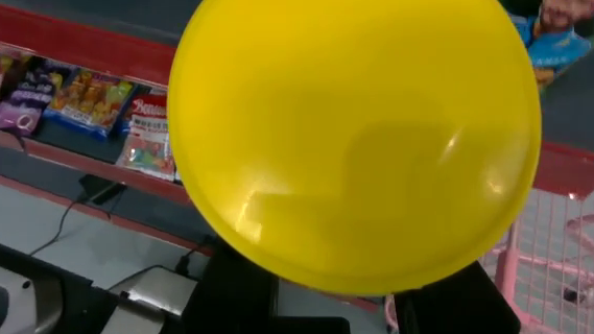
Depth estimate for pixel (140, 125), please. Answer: The depth is 704 millimetres.
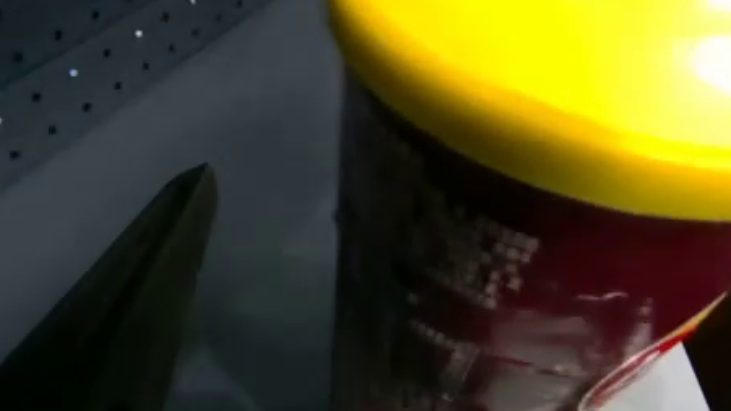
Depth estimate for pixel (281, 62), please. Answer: The depth is 403 millimetres.
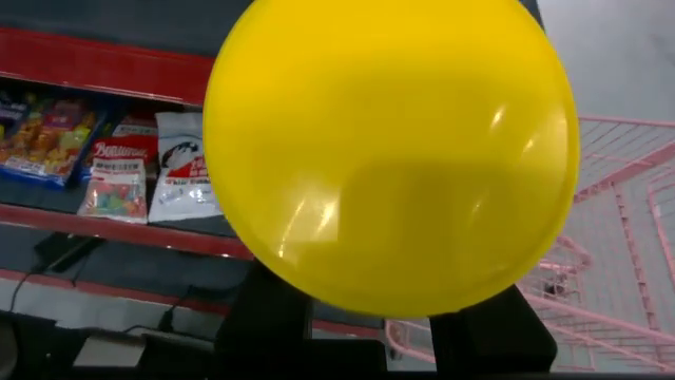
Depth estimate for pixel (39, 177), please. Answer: The depth is 645 millimetres.
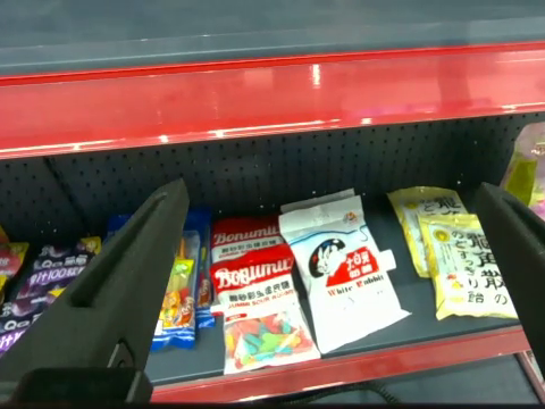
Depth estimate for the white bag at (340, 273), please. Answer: The depth is 545 millimetres.
